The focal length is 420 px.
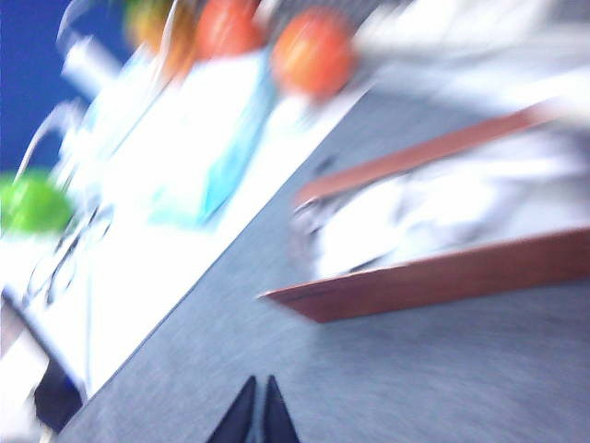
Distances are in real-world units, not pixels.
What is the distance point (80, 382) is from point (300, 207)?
261mm

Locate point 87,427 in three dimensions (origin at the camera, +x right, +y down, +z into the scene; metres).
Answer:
(-0.161, 0.157, 0.318)

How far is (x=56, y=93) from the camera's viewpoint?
636mm

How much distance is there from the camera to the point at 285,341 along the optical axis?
0.269 meters

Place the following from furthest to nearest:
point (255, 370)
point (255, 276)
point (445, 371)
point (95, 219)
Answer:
point (95, 219) > point (255, 276) > point (255, 370) > point (445, 371)

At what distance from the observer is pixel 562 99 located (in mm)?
295

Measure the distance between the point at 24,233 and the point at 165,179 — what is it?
0.228 meters

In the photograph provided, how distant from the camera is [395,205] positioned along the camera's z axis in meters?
0.258

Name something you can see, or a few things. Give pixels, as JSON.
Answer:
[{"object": "glasses case", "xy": [442, 277]}]

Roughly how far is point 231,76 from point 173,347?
295 mm

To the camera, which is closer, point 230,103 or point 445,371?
point 445,371

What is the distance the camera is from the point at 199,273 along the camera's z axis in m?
0.377

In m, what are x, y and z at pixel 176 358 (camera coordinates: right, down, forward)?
(-0.091, 0.101, 0.308)

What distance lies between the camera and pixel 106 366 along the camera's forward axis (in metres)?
0.367

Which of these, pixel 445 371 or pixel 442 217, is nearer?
pixel 445 371

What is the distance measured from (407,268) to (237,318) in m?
0.156

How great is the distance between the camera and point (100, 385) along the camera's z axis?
358 mm

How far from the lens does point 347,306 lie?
232mm
